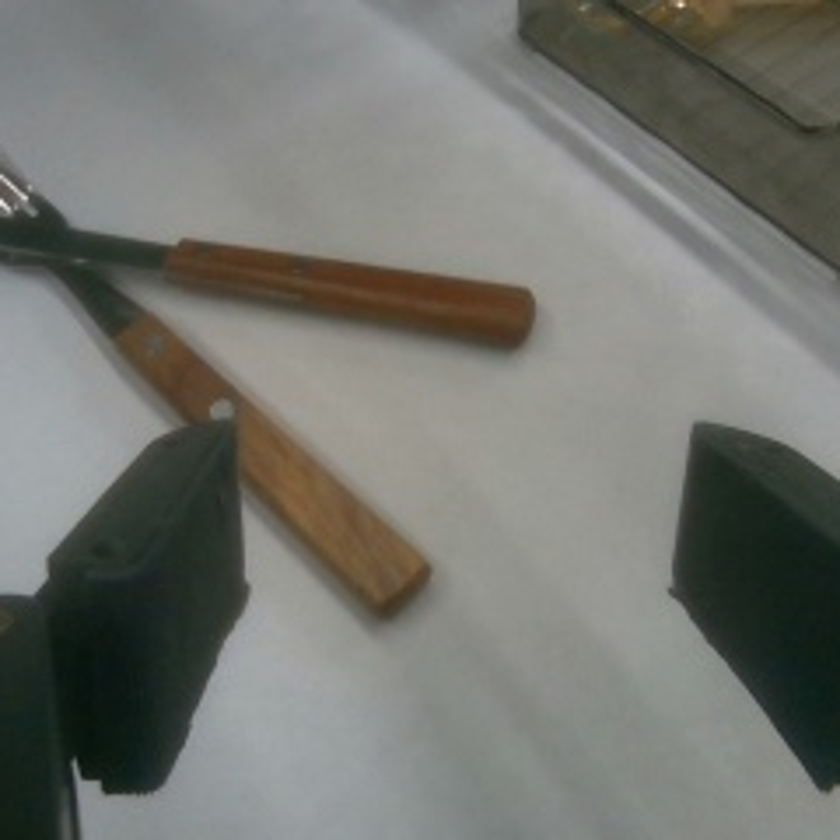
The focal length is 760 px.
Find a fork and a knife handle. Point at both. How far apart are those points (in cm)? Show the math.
Fork: pixel (348, 533), depth ≈ 16.4 cm
Knife handle: pixel (477, 309), depth ≈ 19.0 cm
Difference across the image ≈ 6.0 cm
Depth difference = 19.0 − 16.4 = 2.6 cm
Straight-line distance = √(difference across the image² + depth difference²) = √(6.0² + 2.6²) = 6.5 cm
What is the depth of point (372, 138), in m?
0.24
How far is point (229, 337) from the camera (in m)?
0.20
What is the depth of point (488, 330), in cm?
19.0
